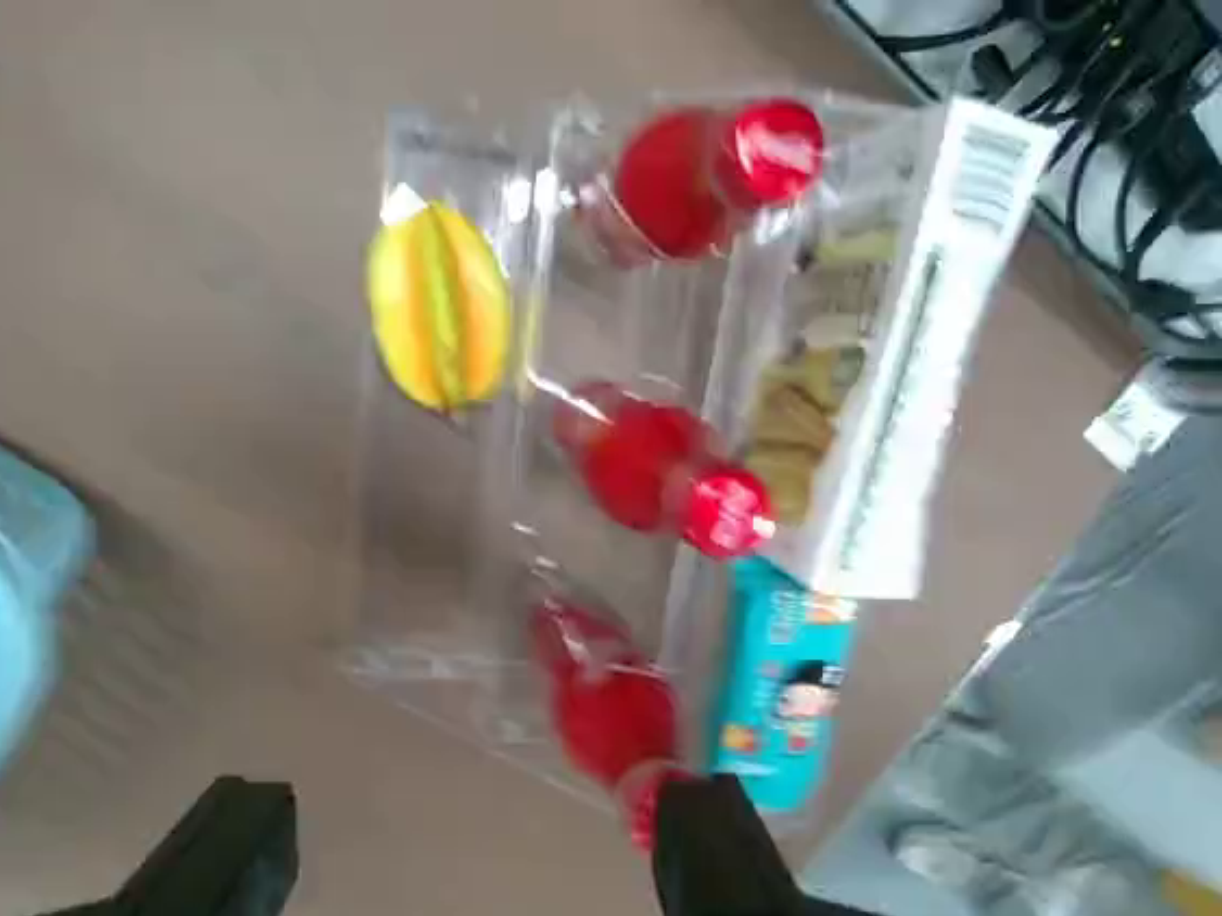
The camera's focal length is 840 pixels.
If the yellow fruit @ [437, 287] tows the red drink bottle @ [697, 168] behind it, which way is the pair heading in the image, left or right? Left
Suppose something hits the red drink bottle @ [697, 168] on the side next to the yellow fruit @ [437, 287]. Does the red drink bottle @ [697, 168] move right or left in the image? Right
